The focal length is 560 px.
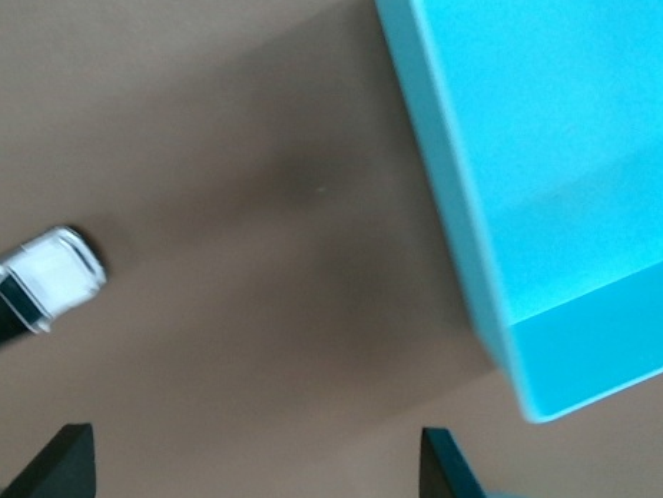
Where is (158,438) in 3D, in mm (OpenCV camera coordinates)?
(-148, 162, 466)

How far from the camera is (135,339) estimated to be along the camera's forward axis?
42.7 centimetres

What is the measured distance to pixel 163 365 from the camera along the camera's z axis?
1.443 feet

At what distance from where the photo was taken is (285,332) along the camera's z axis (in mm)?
450

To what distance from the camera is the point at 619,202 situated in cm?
46.6

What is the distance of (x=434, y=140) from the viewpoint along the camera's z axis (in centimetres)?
35.4

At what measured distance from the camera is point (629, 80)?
16.71 inches

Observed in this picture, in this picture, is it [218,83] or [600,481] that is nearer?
[218,83]

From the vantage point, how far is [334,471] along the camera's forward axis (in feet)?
1.694

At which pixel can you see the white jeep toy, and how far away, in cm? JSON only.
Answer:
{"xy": [5, 301], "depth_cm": 35.0}

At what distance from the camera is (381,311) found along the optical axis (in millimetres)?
459

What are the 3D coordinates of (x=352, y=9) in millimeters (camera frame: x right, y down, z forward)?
(14, -159, 365)

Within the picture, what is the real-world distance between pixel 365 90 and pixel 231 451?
1.066 ft

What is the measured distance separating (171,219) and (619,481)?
0.535 meters

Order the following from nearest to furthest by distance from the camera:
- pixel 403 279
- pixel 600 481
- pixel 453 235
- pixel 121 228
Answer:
pixel 121 228 < pixel 453 235 < pixel 403 279 < pixel 600 481

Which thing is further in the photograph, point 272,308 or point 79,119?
point 272,308

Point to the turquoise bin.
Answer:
(446, 195)

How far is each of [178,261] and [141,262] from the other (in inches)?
1.07

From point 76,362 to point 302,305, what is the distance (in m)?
0.184
